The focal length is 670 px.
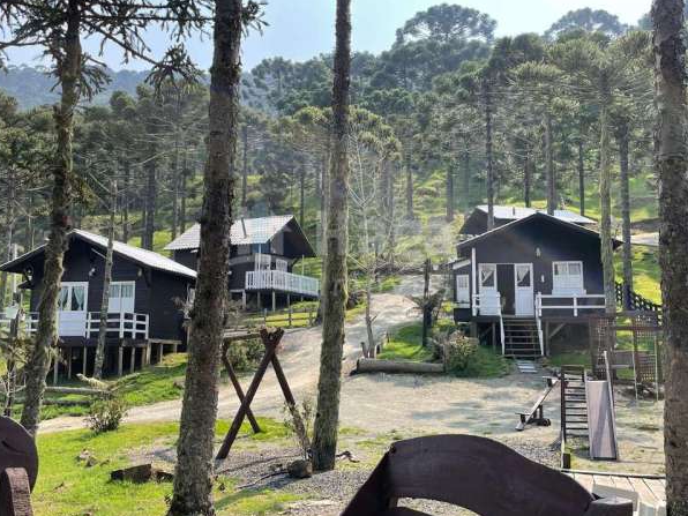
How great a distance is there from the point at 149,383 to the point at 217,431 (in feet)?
37.2

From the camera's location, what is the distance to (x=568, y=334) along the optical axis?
97.6ft

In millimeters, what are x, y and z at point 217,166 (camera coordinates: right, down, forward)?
(-1469, -1060, 7771)

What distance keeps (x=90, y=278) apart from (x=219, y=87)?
27.1m

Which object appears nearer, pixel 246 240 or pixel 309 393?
pixel 309 393

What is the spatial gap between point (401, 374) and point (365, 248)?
1522cm

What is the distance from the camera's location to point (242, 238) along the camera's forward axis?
4170 cm

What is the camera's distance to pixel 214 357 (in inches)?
296

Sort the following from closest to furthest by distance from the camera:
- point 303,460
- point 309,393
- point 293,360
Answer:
point 303,460, point 309,393, point 293,360

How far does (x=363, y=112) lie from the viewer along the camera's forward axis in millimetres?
41440

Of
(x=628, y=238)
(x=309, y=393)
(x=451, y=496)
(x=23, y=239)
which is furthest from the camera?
(x=23, y=239)

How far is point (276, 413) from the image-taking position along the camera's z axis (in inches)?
728

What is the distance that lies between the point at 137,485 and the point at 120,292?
24.1m

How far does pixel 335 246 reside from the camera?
11451 mm

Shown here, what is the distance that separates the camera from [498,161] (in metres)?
66.6

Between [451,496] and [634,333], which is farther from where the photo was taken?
[634,333]

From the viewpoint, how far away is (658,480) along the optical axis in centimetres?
840

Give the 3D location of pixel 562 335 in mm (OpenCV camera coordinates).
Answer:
(9674, 3419, 29736)

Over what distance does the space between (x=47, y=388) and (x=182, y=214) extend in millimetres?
42274

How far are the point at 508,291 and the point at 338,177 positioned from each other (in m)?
21.7

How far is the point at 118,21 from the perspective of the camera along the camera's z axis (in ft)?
32.7

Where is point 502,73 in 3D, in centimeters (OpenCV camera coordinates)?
(1054, -1227, 4448)

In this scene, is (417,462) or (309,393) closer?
(417,462)
